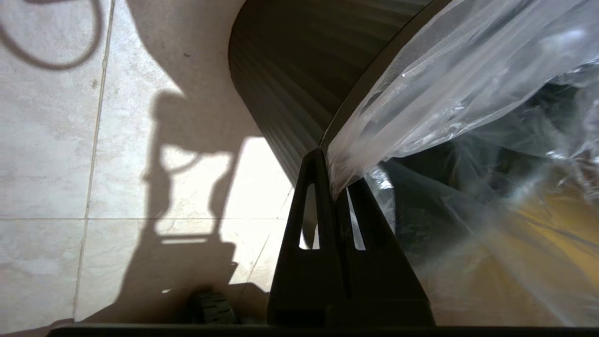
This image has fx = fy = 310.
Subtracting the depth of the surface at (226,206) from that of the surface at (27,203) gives -0.146 m.
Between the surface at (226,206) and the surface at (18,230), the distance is 0.271 m.
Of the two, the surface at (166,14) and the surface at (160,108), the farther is the surface at (160,108).
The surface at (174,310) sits 0.618 m from the camera.
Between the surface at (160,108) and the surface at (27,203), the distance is 0.200 m.
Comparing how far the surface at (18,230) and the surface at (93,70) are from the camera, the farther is the surface at (18,230).
